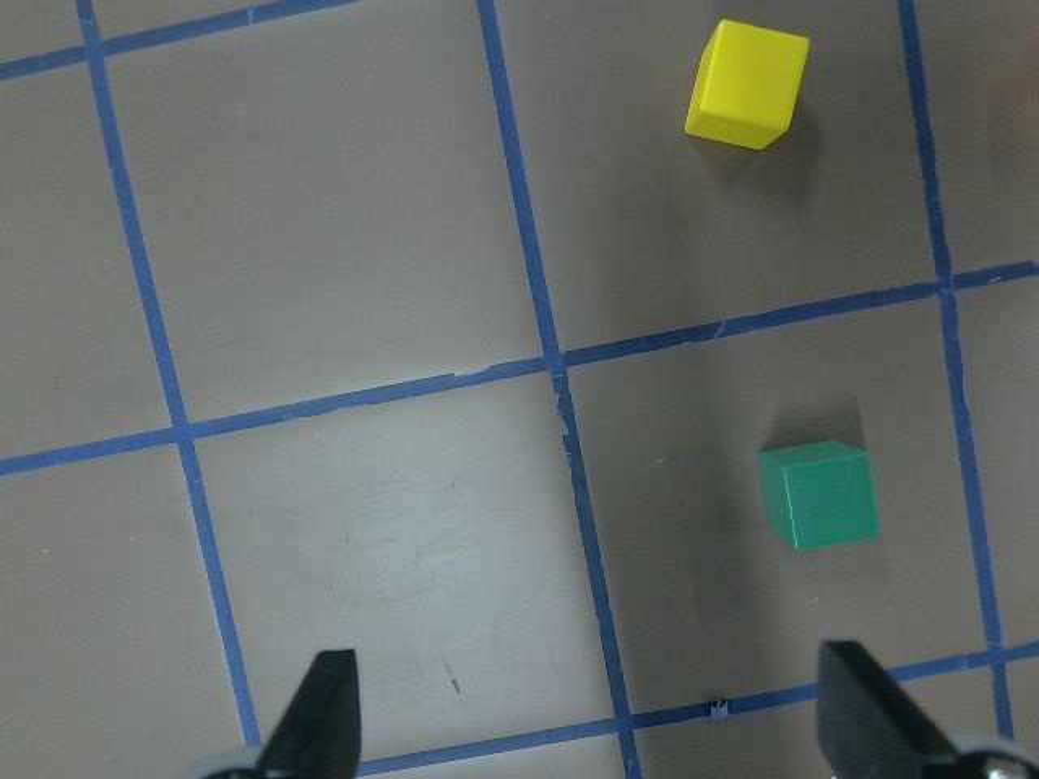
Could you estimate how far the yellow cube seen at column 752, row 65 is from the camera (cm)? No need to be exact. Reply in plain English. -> The yellow cube seen at column 752, row 65 sits 40 centimeters from the camera.
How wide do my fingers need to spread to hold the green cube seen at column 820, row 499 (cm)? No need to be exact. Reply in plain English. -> The real-world width of the green cube seen at column 820, row 499 is close to 6 centimeters.
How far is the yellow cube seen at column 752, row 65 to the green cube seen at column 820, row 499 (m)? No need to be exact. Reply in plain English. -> The yellow cube seen at column 752, row 65 and the green cube seen at column 820, row 499 are 0.24 meters apart.
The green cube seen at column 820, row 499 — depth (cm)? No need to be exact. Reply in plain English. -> Relative to the camera, the green cube seen at column 820, row 499 sits at a depth of 42 centimeters.
